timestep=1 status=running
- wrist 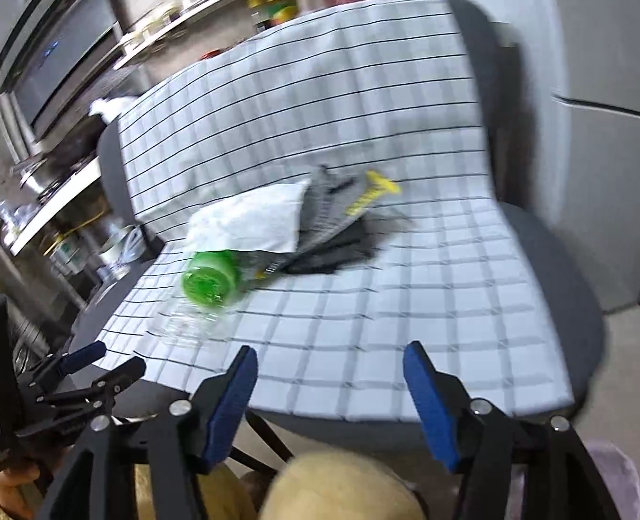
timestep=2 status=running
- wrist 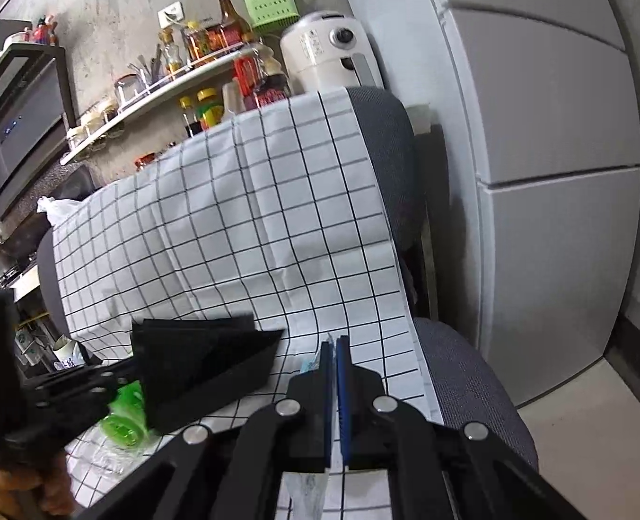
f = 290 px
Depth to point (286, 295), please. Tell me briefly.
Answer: Depth: 44.4 cm.
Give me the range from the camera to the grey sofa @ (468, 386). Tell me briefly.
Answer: Approximately 25.8 cm.
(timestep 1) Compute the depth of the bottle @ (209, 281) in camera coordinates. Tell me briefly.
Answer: It's roughly 33.8 cm from the lens.
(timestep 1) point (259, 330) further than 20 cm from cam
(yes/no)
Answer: Yes.
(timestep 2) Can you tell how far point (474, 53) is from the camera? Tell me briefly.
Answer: Its depth is about 27.1 cm.
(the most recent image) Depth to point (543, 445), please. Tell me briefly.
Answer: Around 45.3 cm.
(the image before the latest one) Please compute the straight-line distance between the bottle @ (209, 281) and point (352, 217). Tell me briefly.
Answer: ~19.4 cm
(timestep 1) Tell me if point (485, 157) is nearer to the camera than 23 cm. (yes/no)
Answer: No.
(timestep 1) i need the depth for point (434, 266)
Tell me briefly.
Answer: Point (434, 266) sits about 32.2 cm away.
